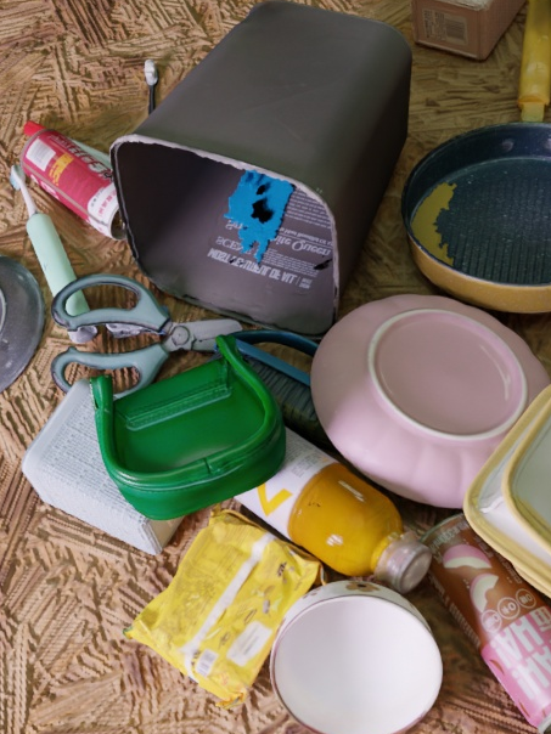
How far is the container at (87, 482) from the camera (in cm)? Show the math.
Opposite edges: (56, 408), (156, 554)
Physical size parallel to the image plane ≈ 14.0 cm
Size in pixels = √((156 - 56)² + (554 - 408)²) = 177 px
Focal length ≈ 1120 px
Depth = focal length · physical size / size in pixels = 1120 · 14.0 / 177 = 88.6 cm
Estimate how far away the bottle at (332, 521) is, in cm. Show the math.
Opposite edges: (276, 473), (421, 579)
Physical size parallel to the image plane ≈ 13.3 cm
Size in pixels = √((421 - 276)² + (579 - 473)²) = 180 px
Depth = focal length · physical size / size in pixels = 1120 · 13.3 / 180 = 82.8 cm
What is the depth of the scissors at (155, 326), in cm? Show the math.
Opposite edges: (53, 318), (241, 325)
Physical size parallel to the image plane ≈ 16.3 cm
Size in pixels = √((241 - 53)² + (325 - 318)²) = 188 px
Depth = focal length · physical size / size in pixels = 1120 · 16.3 / 188 = 97.1 cm
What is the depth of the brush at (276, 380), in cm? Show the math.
Opposite edges: (254, 328), (334, 450)
Physical size parallel to the image plane ≈ 11.8 cm
Size in pixels = √((334 - 254)² + (450 - 328)²) = 146 px
Depth = focal length · physical size / size in pixels = 1120 · 11.8 / 146 = 90.5 cm
